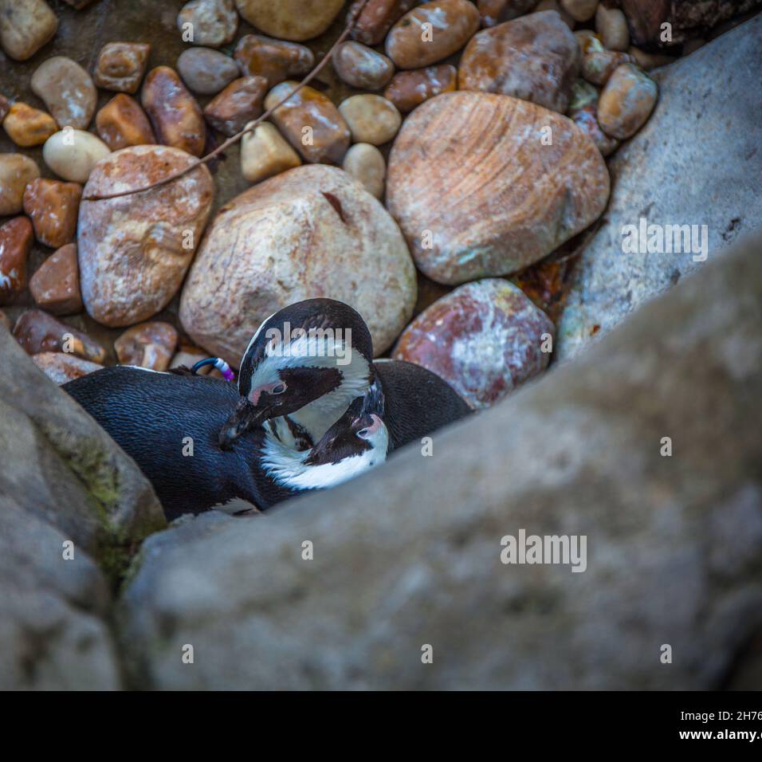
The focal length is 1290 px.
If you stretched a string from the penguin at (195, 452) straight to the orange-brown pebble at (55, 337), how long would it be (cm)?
33.3 centimeters

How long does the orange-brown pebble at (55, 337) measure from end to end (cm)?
12.6 centimeters

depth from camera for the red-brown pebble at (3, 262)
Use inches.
66.3 inches

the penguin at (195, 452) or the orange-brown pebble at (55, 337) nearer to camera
The penguin

